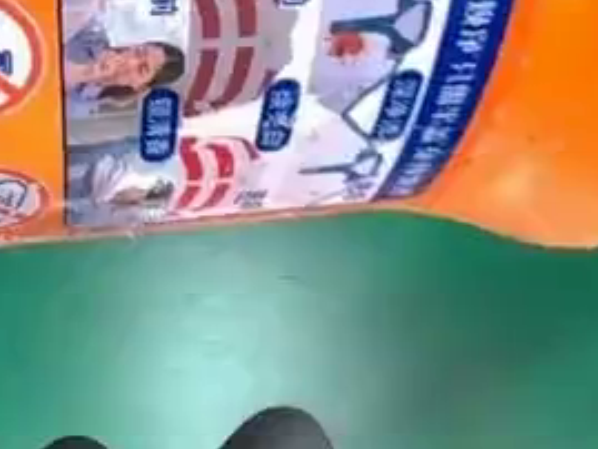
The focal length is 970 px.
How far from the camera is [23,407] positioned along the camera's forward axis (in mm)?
319

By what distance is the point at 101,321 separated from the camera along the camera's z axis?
0.909 ft

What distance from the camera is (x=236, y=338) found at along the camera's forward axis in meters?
0.297

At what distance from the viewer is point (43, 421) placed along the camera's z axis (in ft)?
1.084
